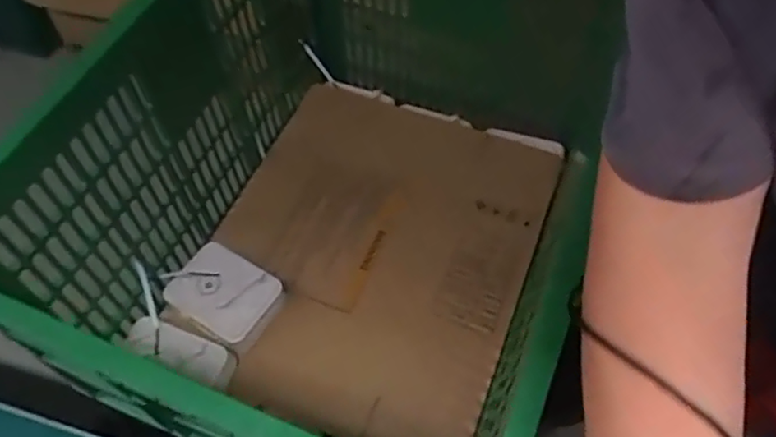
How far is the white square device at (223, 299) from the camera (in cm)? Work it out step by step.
Edge pixels: (186, 263), (271, 315)
True span ≈ 12.5 cm
Span in the image = √((271 − 186)² + (315 − 263)²) = 100 px
Focal length ≈ 620 px
Depth = focal length × true span ÷ span in the image = 620 × 12.5 ÷ 100 = 77.5 cm
